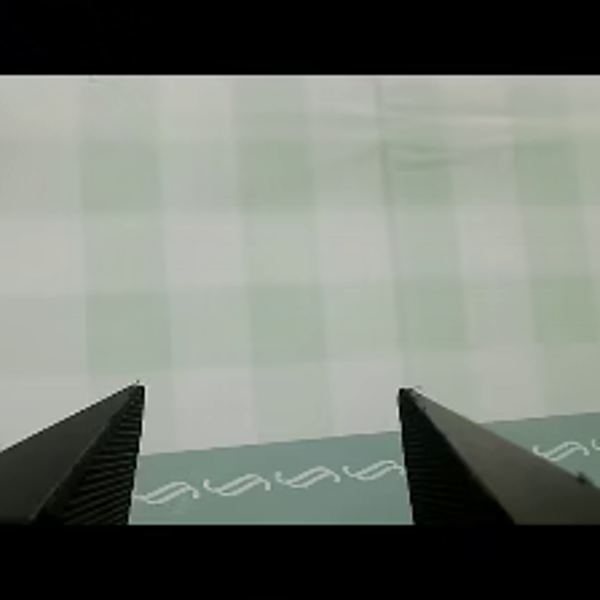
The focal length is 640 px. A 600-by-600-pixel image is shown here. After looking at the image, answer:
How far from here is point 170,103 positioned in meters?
0.323

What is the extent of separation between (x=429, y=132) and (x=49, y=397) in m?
0.237

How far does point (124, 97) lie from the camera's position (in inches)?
12.58

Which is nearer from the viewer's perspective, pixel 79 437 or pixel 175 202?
pixel 79 437

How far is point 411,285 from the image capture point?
0.334m

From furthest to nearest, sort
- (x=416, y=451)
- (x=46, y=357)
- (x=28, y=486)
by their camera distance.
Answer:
(x=46, y=357)
(x=416, y=451)
(x=28, y=486)

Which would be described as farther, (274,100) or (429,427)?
(274,100)

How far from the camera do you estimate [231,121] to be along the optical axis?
32.8cm

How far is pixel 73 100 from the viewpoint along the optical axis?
1.032 feet

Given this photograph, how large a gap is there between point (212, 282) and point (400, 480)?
134 millimetres

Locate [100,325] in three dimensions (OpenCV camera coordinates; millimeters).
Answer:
(-84, 7, 301)

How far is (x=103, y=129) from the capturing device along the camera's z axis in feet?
1.034

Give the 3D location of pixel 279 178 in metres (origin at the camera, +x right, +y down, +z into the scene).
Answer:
(0.000, -0.068, 0.329)

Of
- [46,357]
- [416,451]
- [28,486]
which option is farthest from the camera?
[46,357]

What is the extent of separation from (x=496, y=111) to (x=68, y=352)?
262 mm

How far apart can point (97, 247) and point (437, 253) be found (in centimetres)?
17.3

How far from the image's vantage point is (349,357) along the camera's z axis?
12.66 inches

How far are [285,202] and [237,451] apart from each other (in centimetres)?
12.6

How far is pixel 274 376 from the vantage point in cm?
31.3

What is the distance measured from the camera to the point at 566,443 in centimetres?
33.7

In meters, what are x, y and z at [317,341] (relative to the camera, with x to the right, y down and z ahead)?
(0.019, 0.015, 0.320)

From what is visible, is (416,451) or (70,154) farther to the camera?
(70,154)

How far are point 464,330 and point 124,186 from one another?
0.615 ft
